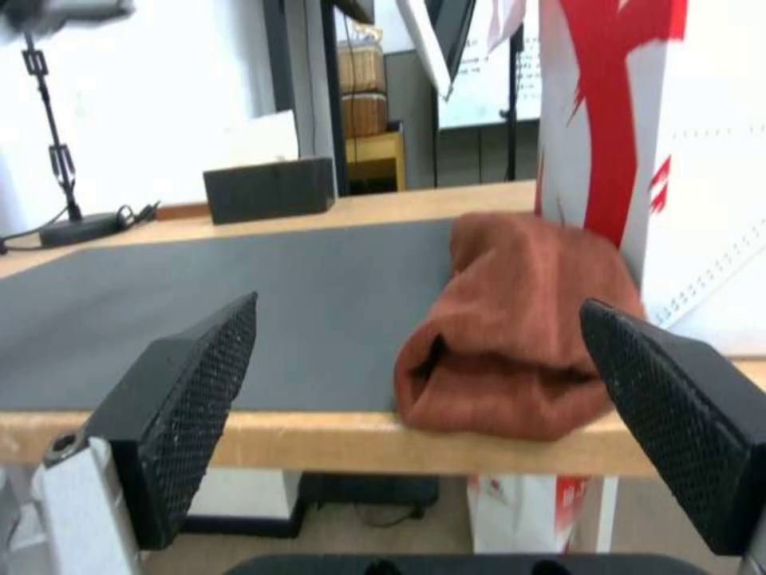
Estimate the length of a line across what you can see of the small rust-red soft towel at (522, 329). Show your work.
Physical size ≈ 12.0 cm
Opposite edges: (484, 433), (561, 226)
Size in the image = √((561 - 484)² + (433 - 226)²) = 221 px
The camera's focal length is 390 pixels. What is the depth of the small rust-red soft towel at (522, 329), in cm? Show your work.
Distance = focal length · physical size / size in the image = 390 · 12.0 / 221 = 21.2 cm
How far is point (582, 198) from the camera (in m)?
0.29
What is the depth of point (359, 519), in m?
1.12
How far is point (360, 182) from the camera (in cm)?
248.4
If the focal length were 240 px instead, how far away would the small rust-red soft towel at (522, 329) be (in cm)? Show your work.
Distance = focal length · physical size / size in the image = 240 · 12.0 / 221 = 13.0 cm
